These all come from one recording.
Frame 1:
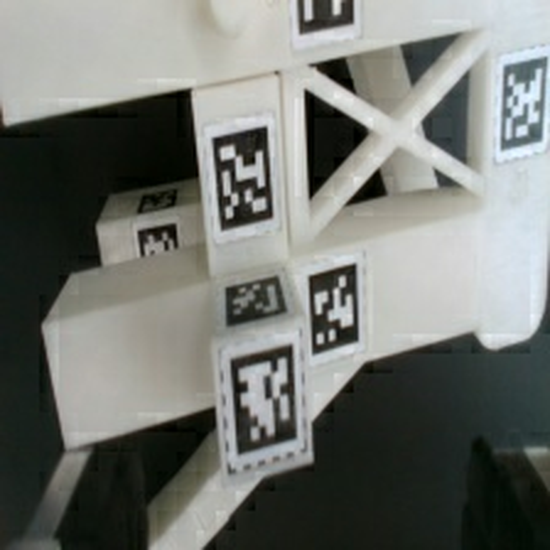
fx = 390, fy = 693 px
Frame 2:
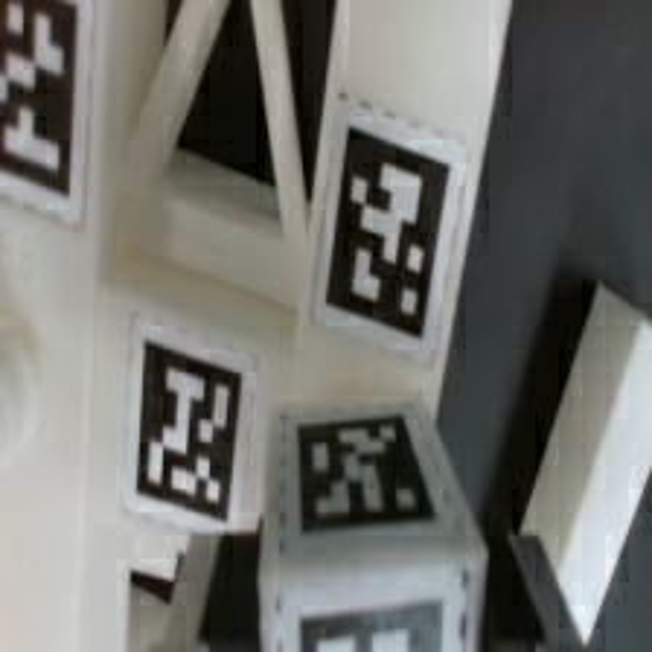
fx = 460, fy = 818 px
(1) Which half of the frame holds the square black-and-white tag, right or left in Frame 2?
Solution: Left.
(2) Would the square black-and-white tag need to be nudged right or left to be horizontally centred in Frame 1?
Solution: Left.
